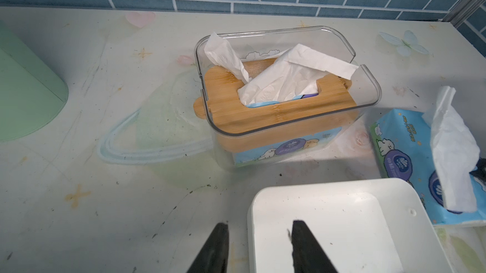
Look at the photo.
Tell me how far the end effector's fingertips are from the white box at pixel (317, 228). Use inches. 6.4 inches.
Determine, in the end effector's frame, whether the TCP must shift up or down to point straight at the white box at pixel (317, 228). Down.
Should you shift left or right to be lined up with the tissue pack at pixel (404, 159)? Right.
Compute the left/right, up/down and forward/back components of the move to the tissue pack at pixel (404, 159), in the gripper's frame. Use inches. 7.4 inches right; 2.6 inches down; 5.2 inches forward.
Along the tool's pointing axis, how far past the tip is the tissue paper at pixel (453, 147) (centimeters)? 10.7 centimeters.
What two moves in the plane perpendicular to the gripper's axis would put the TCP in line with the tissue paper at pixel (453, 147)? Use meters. 0.212 meters right; 0.031 meters down.
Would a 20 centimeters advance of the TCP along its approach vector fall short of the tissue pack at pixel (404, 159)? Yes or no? No.
